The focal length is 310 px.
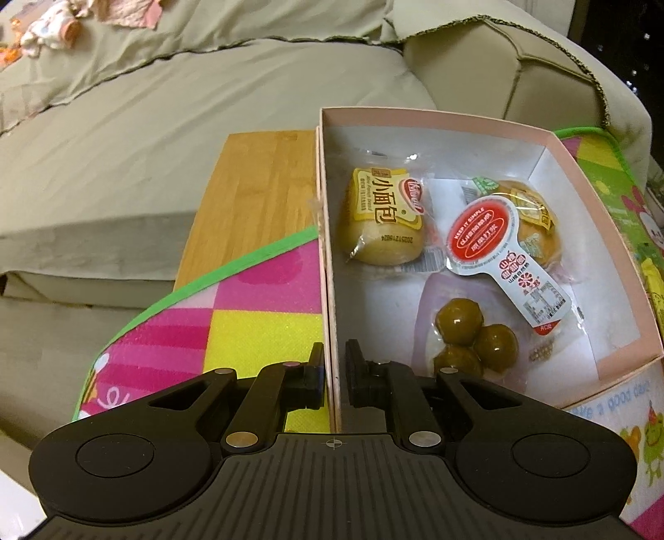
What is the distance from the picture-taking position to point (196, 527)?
0.108 feet

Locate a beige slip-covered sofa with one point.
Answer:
(207, 104)

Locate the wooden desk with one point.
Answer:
(257,187)

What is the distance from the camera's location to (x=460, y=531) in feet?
0.11
